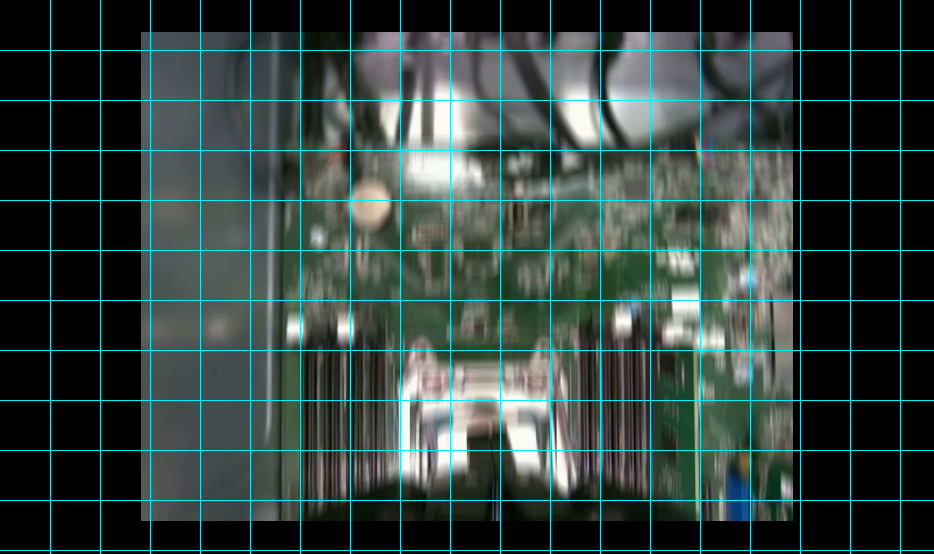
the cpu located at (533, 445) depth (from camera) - 17 centimetres
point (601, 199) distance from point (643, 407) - 10 centimetres
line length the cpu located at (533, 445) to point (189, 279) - 14 centimetres
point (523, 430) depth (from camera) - 17 centimetres
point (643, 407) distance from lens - 18 centimetres
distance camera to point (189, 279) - 12 centimetres
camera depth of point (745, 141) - 20 centimetres
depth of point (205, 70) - 13 centimetres
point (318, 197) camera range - 18 centimetres
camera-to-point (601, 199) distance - 19 centimetres
